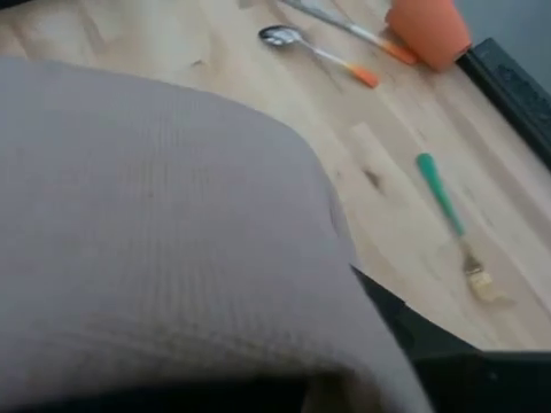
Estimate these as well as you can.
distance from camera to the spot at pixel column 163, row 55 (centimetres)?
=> 46.3 centimetres.
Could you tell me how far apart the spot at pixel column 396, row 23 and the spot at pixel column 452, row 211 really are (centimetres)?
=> 26.4 centimetres.
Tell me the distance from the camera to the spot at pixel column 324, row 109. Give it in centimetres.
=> 46.9 centimetres.
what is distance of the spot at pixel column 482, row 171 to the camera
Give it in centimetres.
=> 47.0 centimetres.
